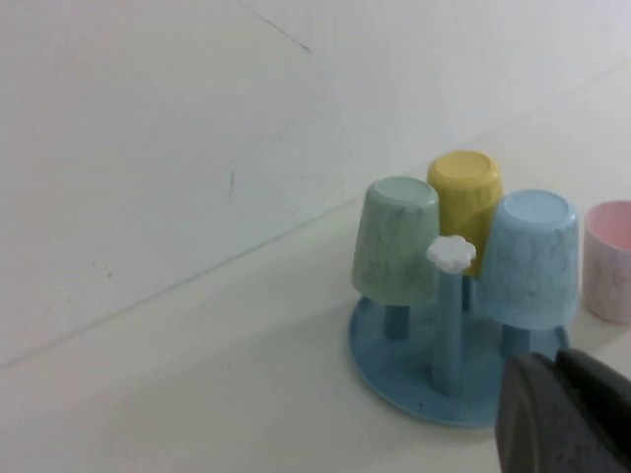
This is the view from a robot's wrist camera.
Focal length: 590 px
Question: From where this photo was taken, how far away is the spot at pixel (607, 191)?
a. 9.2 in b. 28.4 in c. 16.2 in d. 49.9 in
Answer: b

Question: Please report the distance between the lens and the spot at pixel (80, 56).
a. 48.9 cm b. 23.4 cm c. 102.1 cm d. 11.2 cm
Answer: a

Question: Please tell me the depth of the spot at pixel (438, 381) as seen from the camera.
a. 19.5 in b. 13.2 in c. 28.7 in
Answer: a

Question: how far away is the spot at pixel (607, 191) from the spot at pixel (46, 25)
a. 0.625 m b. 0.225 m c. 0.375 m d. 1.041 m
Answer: a

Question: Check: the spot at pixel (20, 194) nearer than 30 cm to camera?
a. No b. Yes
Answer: a

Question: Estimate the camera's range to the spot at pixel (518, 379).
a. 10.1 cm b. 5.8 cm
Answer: a

